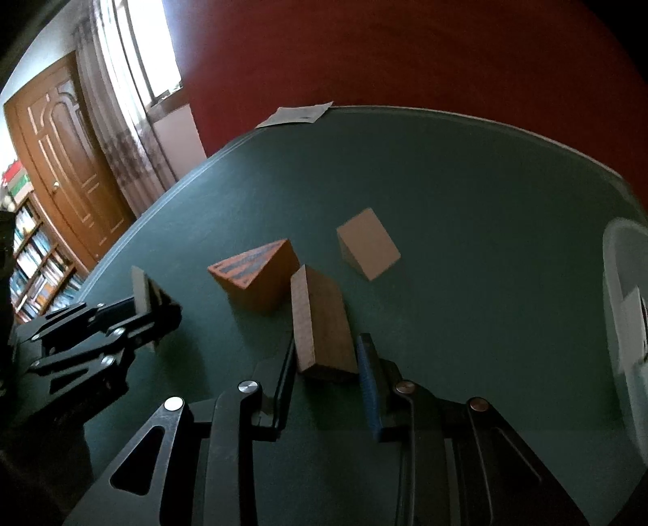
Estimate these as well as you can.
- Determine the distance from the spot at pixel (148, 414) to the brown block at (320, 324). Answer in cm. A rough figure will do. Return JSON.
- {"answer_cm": 13}
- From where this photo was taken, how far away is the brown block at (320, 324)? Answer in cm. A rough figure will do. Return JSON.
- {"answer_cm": 11}
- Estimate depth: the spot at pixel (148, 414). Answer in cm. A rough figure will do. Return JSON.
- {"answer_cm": 11}
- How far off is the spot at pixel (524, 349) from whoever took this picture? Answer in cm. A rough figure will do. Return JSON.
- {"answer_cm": 10}
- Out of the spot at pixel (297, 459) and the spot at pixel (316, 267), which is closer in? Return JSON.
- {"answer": "spot at pixel (297, 459)"}
